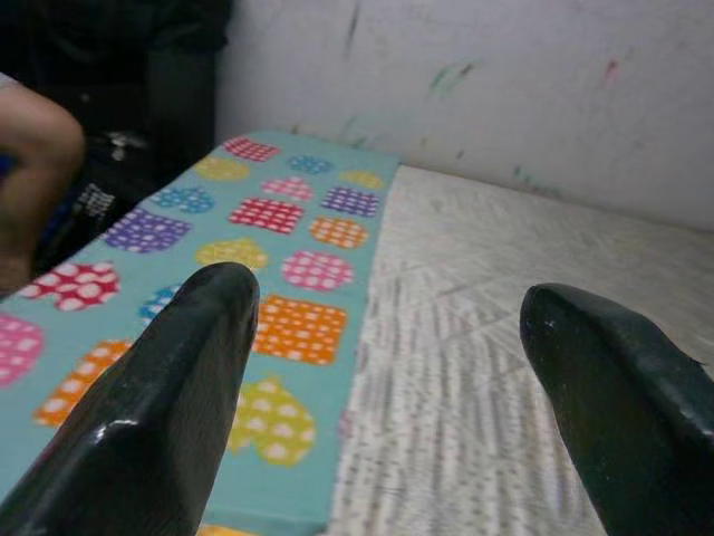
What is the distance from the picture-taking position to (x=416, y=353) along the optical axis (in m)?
0.667

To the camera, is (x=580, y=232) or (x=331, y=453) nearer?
(x=331, y=453)

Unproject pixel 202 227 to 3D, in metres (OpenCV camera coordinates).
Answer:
(-0.297, -0.084, 0.852)

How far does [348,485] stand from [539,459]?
9.31 inches

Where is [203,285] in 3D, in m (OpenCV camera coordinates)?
(-0.030, 0.003, 0.087)

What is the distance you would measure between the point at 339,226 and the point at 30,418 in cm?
62.9

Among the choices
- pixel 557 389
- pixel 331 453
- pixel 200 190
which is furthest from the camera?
pixel 200 190

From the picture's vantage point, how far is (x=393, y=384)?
603mm

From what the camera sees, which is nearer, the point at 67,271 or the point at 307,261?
the point at 67,271

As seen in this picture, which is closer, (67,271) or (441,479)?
(441,479)

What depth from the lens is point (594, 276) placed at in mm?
989

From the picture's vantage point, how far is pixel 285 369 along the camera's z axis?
588 millimetres

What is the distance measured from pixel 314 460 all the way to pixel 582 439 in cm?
44.6

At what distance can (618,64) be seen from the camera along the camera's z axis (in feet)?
4.074

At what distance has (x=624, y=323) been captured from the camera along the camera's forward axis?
0.076 metres

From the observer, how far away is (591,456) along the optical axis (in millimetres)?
76

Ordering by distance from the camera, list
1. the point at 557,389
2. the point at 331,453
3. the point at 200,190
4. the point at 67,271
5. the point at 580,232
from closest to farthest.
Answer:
the point at 557,389
the point at 331,453
the point at 67,271
the point at 200,190
the point at 580,232

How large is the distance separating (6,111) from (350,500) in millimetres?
901

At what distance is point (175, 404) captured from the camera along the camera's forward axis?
0.060 m

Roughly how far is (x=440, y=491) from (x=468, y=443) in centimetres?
8.0

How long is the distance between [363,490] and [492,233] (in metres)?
0.759

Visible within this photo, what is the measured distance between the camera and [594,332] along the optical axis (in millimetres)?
77

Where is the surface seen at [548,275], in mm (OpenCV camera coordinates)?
(394, 7, 952)
